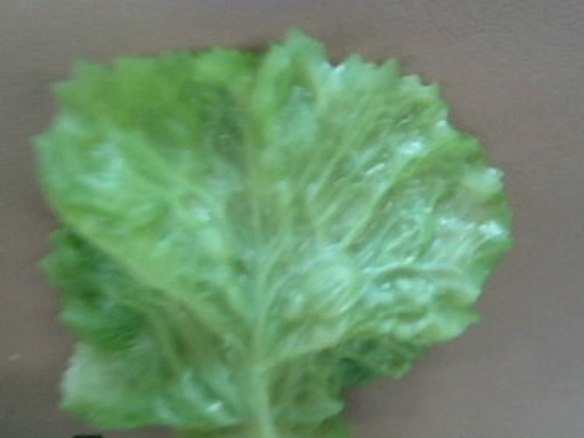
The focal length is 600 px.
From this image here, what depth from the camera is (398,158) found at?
143 mm

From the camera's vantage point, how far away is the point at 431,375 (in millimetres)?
187

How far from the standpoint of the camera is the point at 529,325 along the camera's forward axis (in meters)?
0.179

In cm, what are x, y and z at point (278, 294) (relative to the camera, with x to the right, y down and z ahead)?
(-0.3, 1.8, 14.5)

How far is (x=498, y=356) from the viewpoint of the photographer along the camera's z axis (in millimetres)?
185

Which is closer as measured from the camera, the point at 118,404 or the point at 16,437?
the point at 118,404

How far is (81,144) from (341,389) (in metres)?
0.110

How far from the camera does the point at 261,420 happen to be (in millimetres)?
155

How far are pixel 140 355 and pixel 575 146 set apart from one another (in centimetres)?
12.8

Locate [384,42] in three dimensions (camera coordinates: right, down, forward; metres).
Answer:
(0.022, -0.041, 0.140)

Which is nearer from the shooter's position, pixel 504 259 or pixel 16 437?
pixel 504 259

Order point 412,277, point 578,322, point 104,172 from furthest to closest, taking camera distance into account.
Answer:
1. point 578,322
2. point 412,277
3. point 104,172

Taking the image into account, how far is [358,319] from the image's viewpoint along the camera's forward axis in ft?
0.485

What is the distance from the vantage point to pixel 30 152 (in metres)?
0.149

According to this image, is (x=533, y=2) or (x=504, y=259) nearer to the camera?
(x=533, y=2)

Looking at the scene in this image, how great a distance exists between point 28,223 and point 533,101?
0.433 feet

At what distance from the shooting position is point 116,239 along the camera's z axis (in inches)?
5.17

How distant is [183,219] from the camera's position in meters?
0.136

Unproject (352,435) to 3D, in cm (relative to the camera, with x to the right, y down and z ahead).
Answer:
(2.0, 7.2, 19.6)

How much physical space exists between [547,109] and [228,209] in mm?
84

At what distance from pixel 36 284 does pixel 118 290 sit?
0.026m

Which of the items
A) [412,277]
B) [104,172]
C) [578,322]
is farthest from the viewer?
[578,322]

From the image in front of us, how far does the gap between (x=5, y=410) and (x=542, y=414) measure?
17.3 cm
